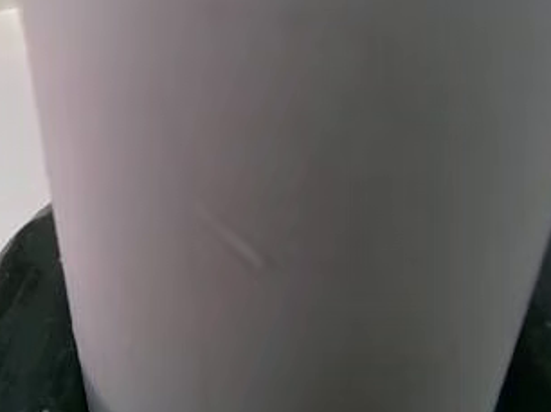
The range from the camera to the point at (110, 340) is 5.8 centimeters.
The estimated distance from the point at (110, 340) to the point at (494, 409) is 3.3 centimeters.
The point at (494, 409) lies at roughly 6.6 centimeters from the camera.
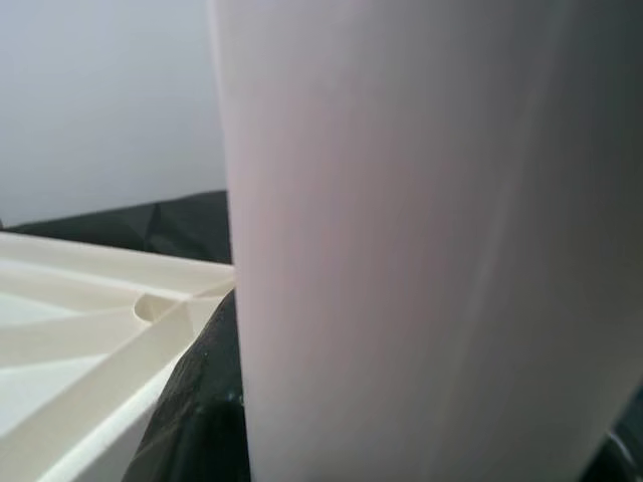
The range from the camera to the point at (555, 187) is 5.2 centimeters.
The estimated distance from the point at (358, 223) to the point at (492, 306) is 2.3 centimeters.
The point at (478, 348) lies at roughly 6.0 centimeters from the camera.
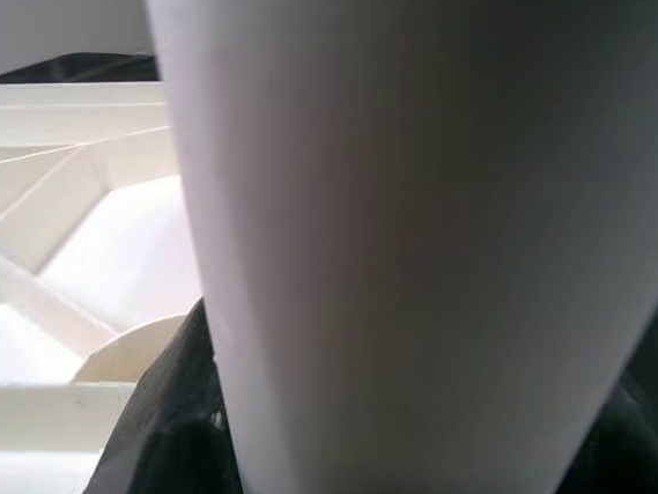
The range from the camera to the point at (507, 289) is 5.2 centimeters.
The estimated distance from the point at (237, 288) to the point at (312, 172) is 1.9 centimeters.
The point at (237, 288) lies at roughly 5.9 centimeters from the camera.
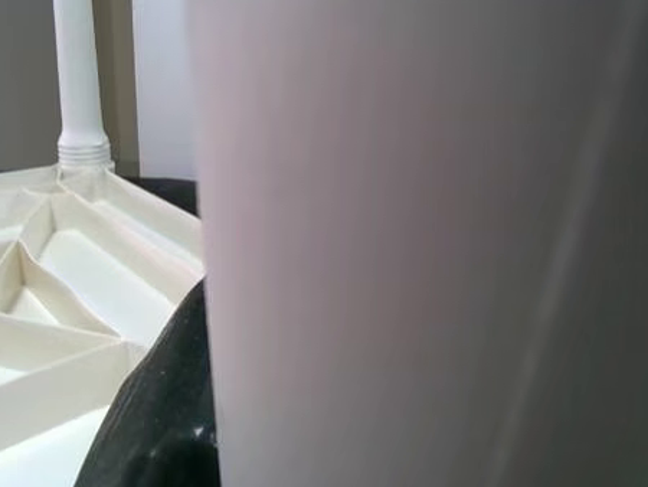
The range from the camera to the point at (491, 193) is 5.3 centimeters.
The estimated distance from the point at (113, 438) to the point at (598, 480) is 5.5 centimeters.
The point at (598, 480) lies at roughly 6.7 centimeters from the camera.
